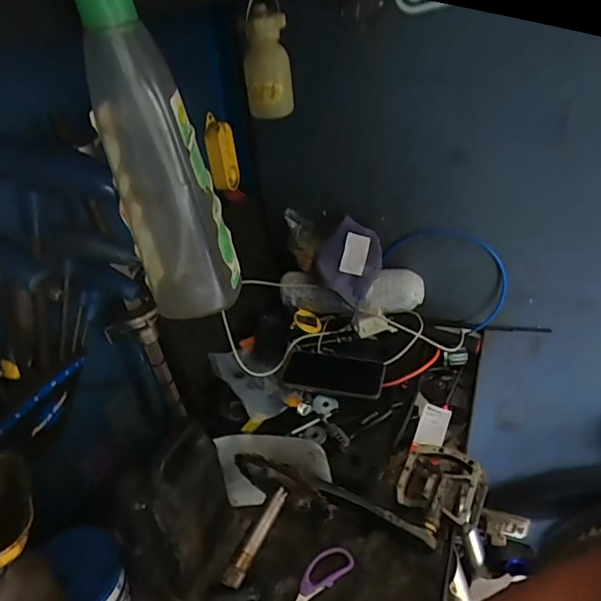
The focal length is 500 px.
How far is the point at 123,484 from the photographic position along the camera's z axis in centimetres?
48.7

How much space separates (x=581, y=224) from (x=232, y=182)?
0.556 meters

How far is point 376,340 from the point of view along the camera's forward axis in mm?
849

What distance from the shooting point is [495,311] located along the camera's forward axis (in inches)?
34.86

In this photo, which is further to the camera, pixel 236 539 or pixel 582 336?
pixel 582 336

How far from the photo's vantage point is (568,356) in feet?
2.884

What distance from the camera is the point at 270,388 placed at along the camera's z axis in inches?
30.20

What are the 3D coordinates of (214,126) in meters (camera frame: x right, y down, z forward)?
(-0.134, -0.272, 0.776)

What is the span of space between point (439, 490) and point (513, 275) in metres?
0.413

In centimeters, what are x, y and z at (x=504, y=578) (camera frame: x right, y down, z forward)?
(41.6, 56.8, 101.8)

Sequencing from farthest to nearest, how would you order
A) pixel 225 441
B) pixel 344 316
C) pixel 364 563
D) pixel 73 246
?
1. pixel 344 316
2. pixel 225 441
3. pixel 364 563
4. pixel 73 246

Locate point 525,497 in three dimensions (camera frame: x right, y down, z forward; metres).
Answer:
(0.499, 0.436, 1.103)

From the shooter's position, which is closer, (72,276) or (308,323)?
(72,276)

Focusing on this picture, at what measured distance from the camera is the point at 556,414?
0.944m

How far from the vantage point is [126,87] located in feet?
0.890

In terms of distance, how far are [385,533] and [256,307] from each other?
41.5 cm

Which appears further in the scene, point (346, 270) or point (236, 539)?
point (346, 270)

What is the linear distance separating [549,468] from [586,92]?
76.7 cm

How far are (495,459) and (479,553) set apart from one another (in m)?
0.194

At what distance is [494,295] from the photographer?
882 millimetres

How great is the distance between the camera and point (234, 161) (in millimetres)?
817

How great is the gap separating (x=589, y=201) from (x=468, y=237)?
17.9cm

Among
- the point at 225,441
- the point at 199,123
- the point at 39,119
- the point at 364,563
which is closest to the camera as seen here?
the point at 39,119
